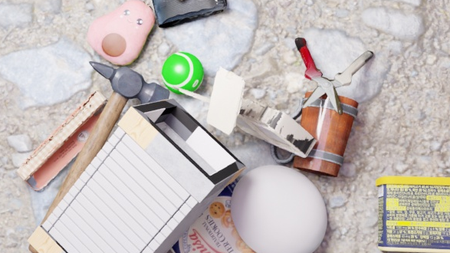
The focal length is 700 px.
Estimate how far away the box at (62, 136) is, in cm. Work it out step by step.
Opposite edges: (23, 181), (106, 99)
True span ≈ 18.1 cm
Span in pixels = √((106 − 23)² + (181 − 99)²) = 117 px
Distance from the camera = focal length × true span ÷ span in pixels = 700 × 18.1 ÷ 117 = 108.3 cm
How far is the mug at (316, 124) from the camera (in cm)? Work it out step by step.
Opposite edges: (341, 96), (317, 174)
True span ≈ 12.1 cm
Span in pixels = √((341 − 317)² + (174 − 96)²) = 82 px
Distance from the camera = focal length × true span ÷ span in pixels = 700 × 12.1 ÷ 82 = 103.3 cm
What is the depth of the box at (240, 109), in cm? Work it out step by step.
Opposite edges: (181, 89), (315, 144)
True span ≈ 20.2 cm
Span in pixels = √((315 − 181)² + (144 − 89)²) = 145 px
Distance from the camera = focal length × true span ÷ span in pixels = 700 × 20.2 ÷ 145 = 97.5 cm
